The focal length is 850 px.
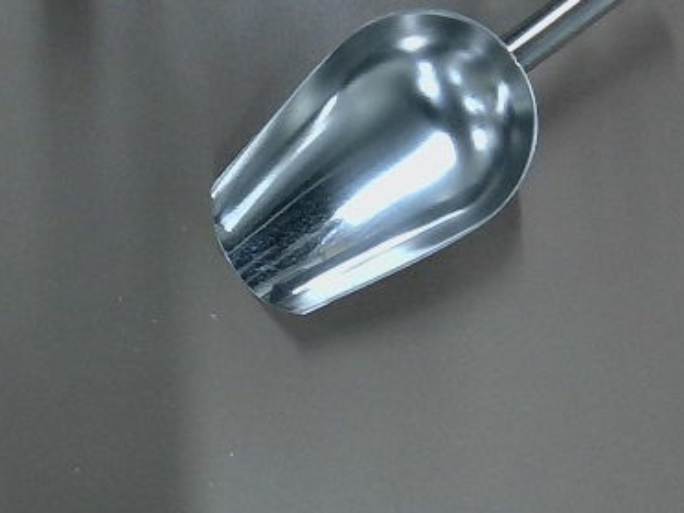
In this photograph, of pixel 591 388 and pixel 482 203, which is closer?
pixel 482 203

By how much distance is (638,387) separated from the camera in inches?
15.27

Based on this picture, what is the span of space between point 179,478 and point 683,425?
0.742ft

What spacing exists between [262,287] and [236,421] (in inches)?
2.46

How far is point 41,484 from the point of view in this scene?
373mm

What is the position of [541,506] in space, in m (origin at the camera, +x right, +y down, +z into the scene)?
(0.088, 0.111, 0.380)

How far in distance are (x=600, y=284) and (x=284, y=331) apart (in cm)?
14.4

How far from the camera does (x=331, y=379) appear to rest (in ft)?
1.257

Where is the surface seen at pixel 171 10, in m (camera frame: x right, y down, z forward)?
(-0.080, -0.116, 0.400)

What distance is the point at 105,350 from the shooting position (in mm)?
381

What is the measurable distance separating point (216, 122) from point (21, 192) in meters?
0.096

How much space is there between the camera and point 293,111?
1.202 ft

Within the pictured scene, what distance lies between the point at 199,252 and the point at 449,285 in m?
0.115

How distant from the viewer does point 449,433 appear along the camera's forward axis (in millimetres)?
382

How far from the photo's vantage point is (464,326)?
15.28 inches

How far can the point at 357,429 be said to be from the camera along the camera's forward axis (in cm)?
38.1

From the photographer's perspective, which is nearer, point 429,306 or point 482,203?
point 482,203

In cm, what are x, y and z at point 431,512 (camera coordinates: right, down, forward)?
(4.0, 11.4, 37.8)

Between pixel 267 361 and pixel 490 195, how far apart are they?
0.122 m

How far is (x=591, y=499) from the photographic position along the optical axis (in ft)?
1.251
